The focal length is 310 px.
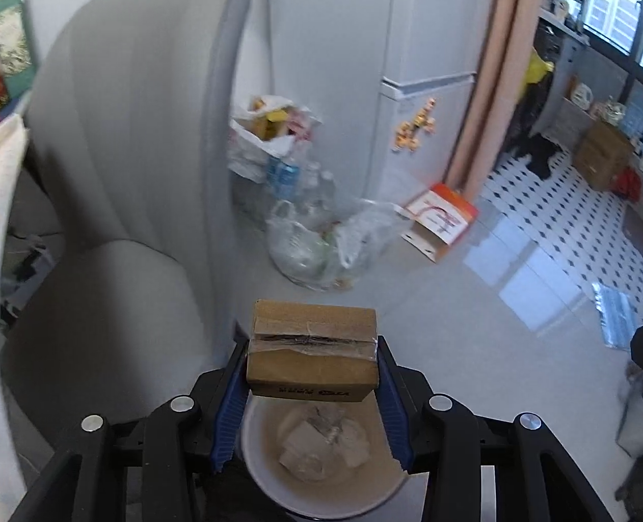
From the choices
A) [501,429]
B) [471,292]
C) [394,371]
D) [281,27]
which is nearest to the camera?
[501,429]

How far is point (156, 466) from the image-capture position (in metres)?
0.050

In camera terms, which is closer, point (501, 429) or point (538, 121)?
point (501, 429)

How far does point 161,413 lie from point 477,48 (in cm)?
111.3

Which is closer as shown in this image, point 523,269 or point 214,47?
point 214,47

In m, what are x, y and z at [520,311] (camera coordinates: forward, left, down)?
(0.973, -0.731, 0.180)

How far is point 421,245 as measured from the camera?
1091 millimetres

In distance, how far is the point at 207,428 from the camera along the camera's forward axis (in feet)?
0.225

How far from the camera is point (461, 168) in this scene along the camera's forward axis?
3.657 feet

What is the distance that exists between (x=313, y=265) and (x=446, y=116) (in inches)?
25.10

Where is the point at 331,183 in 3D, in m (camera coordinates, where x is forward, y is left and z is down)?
(1.016, -0.035, -0.257)

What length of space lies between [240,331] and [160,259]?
0.799 feet

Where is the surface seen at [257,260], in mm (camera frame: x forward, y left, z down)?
(1038, 214, -2)

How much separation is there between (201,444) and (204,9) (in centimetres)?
31.4

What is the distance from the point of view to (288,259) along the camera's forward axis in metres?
0.898

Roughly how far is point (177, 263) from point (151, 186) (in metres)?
0.145

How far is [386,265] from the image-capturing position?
1061mm

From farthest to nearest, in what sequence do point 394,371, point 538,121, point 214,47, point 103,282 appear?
point 538,121
point 103,282
point 214,47
point 394,371

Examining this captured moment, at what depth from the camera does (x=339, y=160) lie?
0.965 meters

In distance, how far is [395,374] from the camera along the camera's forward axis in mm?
94

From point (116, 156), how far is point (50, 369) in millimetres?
369

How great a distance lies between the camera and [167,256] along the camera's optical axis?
50.2 cm

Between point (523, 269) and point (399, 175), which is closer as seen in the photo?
point (399, 175)
